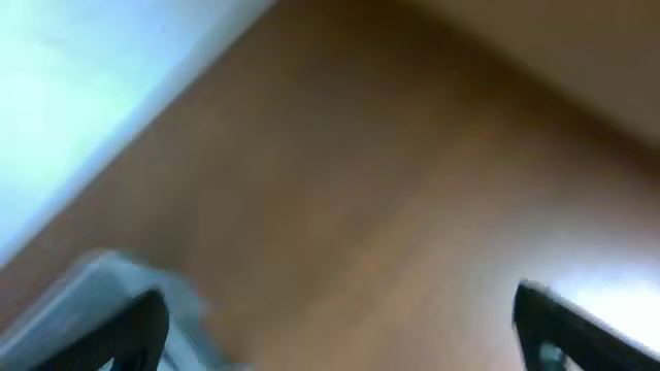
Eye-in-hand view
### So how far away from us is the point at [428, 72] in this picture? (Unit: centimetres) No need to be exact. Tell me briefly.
It's 50 centimetres away.

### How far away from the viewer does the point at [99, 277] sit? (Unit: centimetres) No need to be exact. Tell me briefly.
41 centimetres, roughly.

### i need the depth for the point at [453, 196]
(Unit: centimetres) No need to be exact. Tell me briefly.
The depth is 45 centimetres.

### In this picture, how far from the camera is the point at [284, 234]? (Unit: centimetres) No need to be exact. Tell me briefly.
I'd estimate 48 centimetres.

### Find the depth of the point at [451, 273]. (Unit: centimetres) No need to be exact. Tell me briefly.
43 centimetres from the camera.

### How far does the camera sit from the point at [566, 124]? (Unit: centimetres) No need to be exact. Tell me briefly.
Maybe 45 centimetres.

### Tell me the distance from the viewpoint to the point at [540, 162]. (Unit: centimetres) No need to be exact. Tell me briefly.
Its depth is about 44 centimetres.

